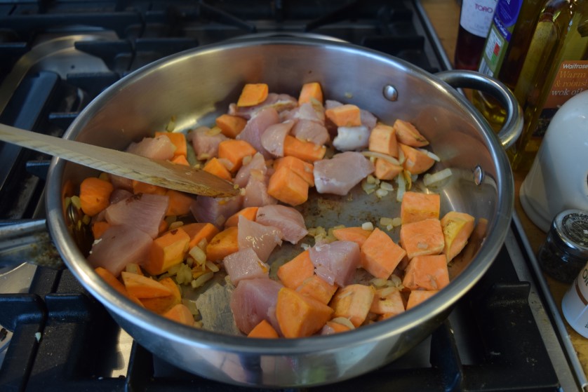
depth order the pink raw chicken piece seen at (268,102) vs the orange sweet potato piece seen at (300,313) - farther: the pink raw chicken piece
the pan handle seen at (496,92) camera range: 0.51 m
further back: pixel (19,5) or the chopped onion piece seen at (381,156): pixel (19,5)
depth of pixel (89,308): 0.47 m
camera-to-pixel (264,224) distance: 0.53 m
